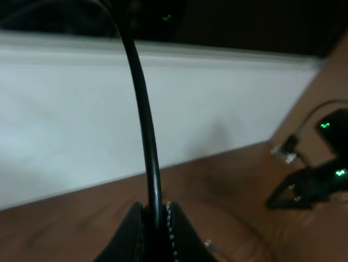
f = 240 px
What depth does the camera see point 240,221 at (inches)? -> Its depth is about 27.6 in.
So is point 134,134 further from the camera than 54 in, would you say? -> No
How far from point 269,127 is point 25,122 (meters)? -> ~0.930 m
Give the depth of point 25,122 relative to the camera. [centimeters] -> I'd say 39.9 cm.
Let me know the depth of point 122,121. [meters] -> Estimated at 0.531 m.
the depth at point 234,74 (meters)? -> Point 234,74 sits about 0.647 m away.
